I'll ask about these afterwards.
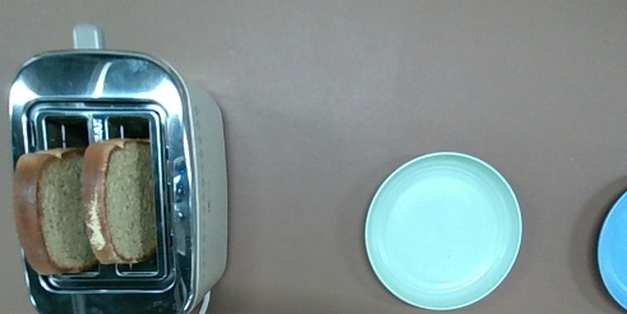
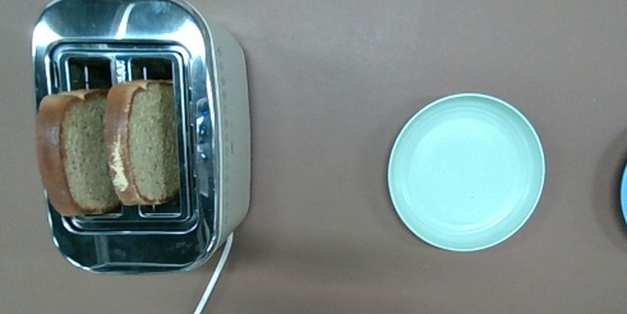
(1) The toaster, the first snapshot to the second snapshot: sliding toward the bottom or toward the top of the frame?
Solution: Toward the top
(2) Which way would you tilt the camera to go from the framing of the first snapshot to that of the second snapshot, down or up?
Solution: Down
